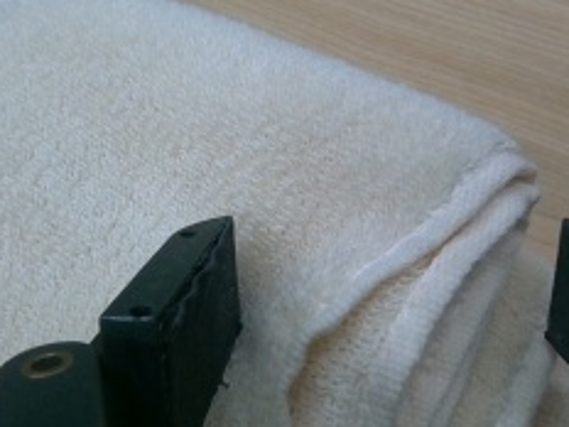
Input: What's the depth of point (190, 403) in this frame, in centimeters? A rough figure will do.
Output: The camera sees point (190, 403) at a depth of 7 cm.
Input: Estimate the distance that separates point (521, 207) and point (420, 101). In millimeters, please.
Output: distance from point (521, 207) to point (420, 101) is roughly 26 mm
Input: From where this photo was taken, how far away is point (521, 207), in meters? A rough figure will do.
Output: The camera sees point (521, 207) at a depth of 0.09 m.
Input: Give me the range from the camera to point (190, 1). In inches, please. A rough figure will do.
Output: Point (190, 1) sits 8 in from the camera.
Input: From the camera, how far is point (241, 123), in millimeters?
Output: Point (241, 123) sits 102 mm from the camera.
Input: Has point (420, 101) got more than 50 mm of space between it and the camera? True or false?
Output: True
